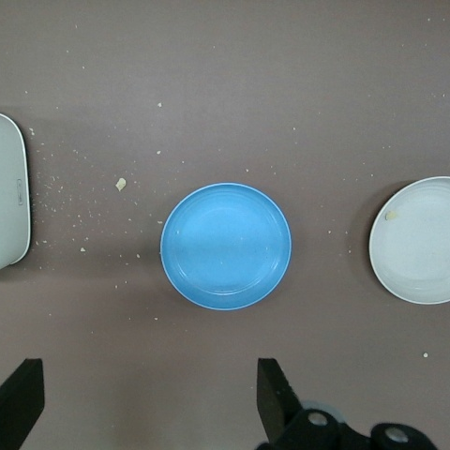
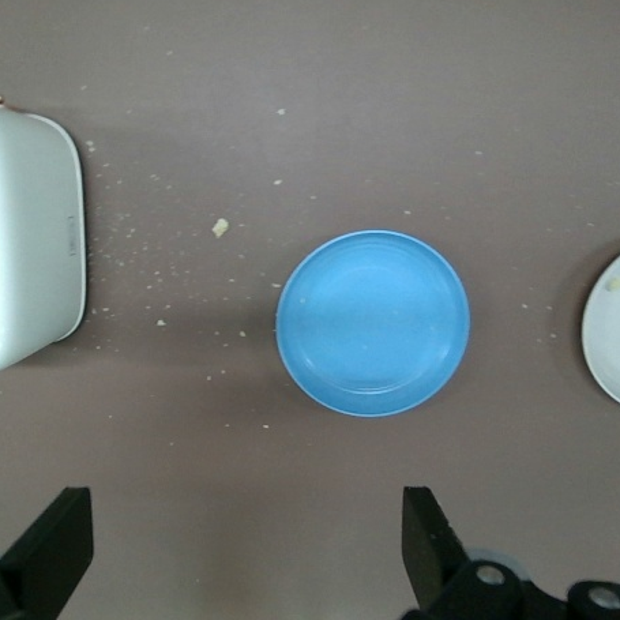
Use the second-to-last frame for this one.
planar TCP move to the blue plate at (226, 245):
0.091 metres to the right, 0.001 metres up
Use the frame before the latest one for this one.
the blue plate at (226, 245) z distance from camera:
0.571 metres
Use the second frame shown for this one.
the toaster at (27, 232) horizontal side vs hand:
left
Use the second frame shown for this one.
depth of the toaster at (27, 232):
0.427 metres
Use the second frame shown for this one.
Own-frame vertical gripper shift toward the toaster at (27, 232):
up
